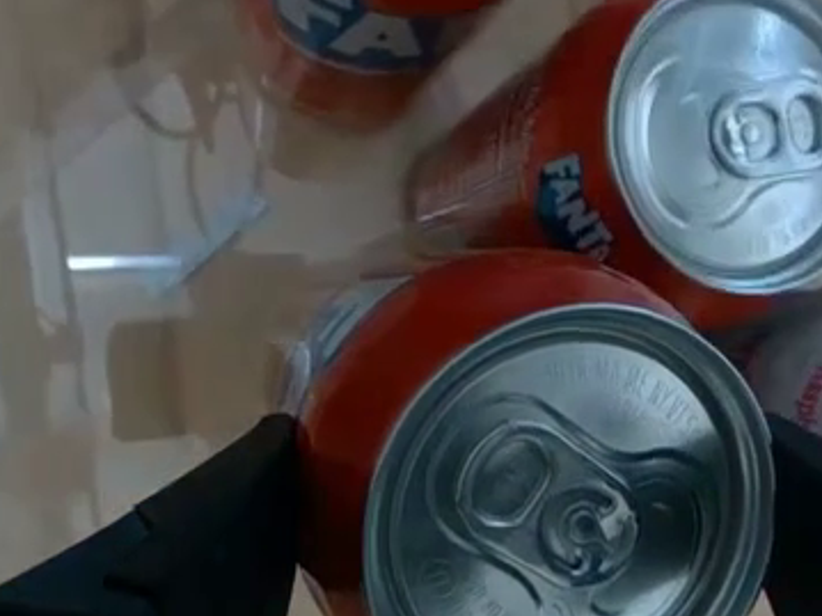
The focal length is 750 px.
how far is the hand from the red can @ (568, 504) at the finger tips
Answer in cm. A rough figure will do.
2 centimeters
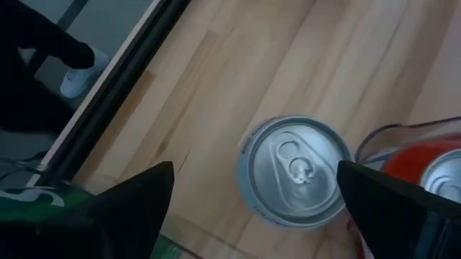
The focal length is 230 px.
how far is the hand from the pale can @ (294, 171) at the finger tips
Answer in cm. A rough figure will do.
2 centimeters
